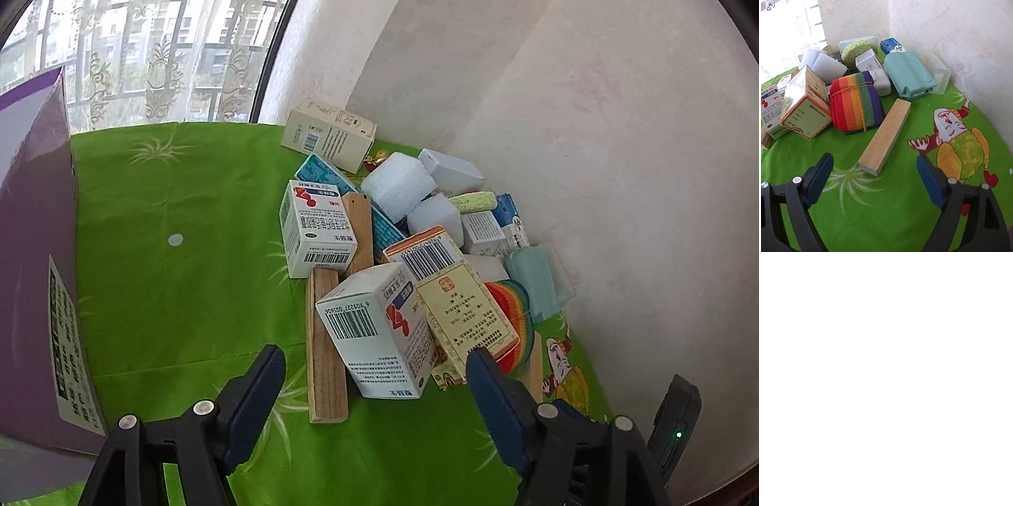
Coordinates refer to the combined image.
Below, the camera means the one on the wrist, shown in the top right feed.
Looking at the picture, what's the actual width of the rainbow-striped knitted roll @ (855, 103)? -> The estimated width of the rainbow-striped knitted roll @ (855, 103) is 5.6 cm.
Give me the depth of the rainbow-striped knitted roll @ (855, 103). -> The rainbow-striped knitted roll @ (855, 103) sits 13.7 cm from the camera.
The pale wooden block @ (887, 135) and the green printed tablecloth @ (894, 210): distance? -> The distance from the pale wooden block @ (887, 135) to the green printed tablecloth @ (894, 210) is 7.5 cm.
